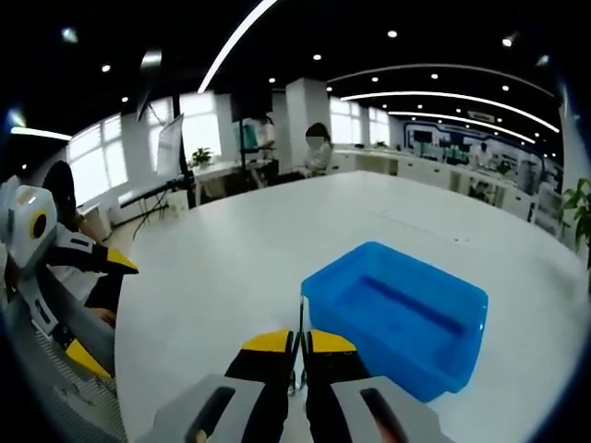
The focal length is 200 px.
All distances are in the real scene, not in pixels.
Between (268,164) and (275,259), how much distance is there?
2.32 meters

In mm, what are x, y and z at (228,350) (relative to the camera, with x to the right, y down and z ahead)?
(-68, 112, 163)

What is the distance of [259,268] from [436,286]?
240mm

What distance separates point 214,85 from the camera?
313.5 centimetres

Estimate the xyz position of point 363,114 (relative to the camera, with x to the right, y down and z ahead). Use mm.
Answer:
(2045, -3815, 4920)

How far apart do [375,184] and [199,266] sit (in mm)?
711

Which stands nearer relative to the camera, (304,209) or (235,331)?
(235,331)

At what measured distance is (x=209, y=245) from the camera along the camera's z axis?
35.9 cm

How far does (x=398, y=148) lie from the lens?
525.8 cm

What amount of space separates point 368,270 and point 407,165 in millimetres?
2615

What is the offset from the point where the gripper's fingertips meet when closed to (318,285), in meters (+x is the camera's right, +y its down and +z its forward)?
(0.016, -0.016, 0.058)

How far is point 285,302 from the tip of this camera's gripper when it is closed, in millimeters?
101

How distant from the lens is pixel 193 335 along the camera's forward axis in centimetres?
17.7

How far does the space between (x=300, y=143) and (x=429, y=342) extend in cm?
449.8

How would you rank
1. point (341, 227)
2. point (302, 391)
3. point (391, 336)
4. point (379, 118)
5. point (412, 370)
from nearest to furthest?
point (412, 370), point (302, 391), point (391, 336), point (341, 227), point (379, 118)

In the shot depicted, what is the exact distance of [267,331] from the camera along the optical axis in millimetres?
186

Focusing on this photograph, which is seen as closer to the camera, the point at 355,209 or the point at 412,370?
the point at 412,370

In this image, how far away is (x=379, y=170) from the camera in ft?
10.85

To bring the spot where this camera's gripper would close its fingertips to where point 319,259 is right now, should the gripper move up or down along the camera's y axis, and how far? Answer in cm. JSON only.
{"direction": "up", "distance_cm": 2.8}

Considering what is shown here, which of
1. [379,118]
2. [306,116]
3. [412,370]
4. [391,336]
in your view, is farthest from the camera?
[379,118]

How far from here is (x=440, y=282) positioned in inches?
6.48

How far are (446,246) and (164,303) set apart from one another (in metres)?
0.48

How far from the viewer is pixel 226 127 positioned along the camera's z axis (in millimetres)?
3797

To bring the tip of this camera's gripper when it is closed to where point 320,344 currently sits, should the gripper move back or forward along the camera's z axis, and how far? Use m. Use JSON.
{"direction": "back", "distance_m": 0.038}

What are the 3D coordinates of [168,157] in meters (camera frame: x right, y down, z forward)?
(-0.511, -0.321, 0.605)

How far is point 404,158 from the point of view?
7.246ft
